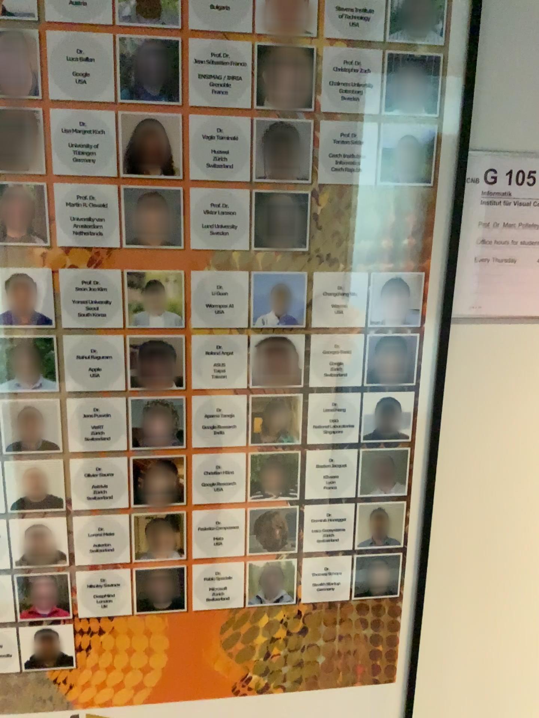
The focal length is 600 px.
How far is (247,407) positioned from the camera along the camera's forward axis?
778 mm

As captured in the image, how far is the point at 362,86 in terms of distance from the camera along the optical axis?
0.71 metres

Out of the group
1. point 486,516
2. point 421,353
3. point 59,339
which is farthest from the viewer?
point 486,516

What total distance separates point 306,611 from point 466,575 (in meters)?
0.26

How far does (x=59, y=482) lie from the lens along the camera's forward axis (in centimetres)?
77

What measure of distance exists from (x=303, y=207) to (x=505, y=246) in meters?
0.28

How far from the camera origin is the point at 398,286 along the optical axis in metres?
0.77

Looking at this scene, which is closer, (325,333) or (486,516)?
(325,333)

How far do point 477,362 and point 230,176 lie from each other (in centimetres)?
42

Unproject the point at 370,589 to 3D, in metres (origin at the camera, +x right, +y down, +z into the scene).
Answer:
(0.15, 0.34, 0.87)

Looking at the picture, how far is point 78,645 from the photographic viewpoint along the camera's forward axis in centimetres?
82

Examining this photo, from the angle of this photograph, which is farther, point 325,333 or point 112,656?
point 112,656

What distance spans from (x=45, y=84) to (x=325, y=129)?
0.32m

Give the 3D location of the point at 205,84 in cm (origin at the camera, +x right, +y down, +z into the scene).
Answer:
(-7, -30, 68)

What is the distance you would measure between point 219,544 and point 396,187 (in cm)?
52

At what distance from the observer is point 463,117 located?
0.75 metres

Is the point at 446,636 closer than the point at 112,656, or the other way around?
the point at 112,656

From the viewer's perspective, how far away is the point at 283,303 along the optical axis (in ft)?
2.47

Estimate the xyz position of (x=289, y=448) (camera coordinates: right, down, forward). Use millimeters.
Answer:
(28, 130, 800)

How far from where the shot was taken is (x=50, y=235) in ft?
2.30

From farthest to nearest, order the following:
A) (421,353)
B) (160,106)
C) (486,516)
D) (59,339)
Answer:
1. (486,516)
2. (421,353)
3. (59,339)
4. (160,106)

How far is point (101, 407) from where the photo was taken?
2.48ft

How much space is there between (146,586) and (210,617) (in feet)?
0.34
